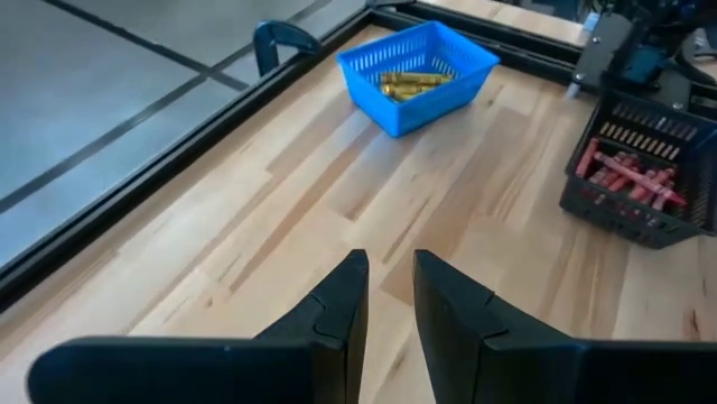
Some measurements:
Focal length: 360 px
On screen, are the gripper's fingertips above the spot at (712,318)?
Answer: yes
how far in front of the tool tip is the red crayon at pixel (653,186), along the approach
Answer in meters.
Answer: 0.223 meters
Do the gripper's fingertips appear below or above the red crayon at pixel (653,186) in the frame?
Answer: below
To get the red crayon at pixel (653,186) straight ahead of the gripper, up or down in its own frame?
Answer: down
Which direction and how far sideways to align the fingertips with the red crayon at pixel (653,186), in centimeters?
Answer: 26.0 centimeters right
